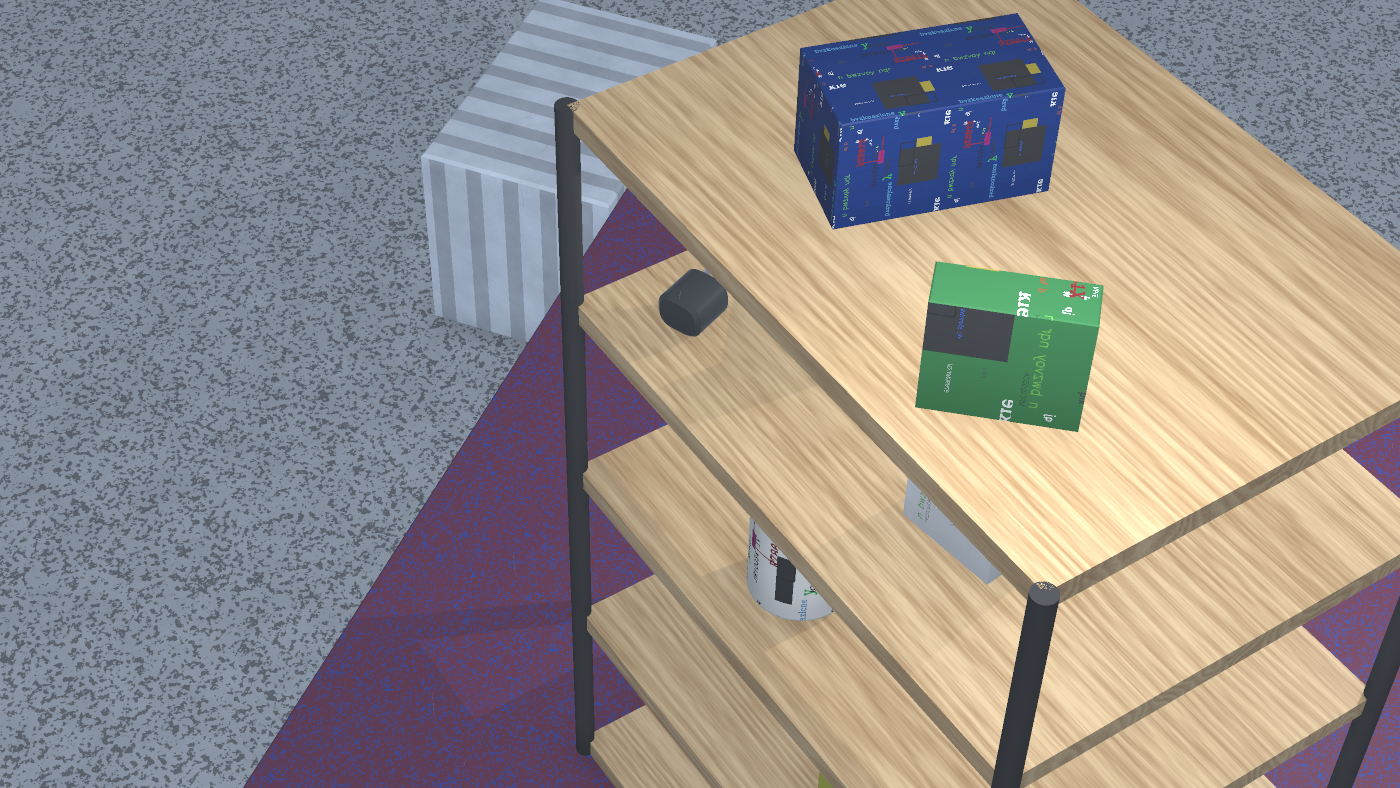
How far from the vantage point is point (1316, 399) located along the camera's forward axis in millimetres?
1125

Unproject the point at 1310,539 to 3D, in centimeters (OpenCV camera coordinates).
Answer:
(34.1, 8.1, 126.1)

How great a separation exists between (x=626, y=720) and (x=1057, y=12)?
662mm

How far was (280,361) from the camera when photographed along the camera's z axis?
2998mm

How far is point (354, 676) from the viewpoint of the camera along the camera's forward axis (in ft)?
5.79

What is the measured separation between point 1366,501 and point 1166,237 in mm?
207

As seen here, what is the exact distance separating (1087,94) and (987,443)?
11.28 inches

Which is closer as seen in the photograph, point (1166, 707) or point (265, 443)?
point (1166, 707)

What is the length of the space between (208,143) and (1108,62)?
7.287 ft

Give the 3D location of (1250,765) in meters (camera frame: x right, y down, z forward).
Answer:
(0.326, 0.220, 1.336)

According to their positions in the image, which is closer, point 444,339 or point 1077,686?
point 1077,686

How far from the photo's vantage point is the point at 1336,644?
180.4 centimetres

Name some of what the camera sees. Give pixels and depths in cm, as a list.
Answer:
- plug (693,302): 134.7 cm

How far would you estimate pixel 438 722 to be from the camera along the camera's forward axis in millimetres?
1735

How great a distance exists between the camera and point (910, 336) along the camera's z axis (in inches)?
45.31

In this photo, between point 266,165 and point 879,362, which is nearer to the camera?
point 879,362

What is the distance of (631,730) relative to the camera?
5.624ft

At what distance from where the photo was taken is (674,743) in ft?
5.60
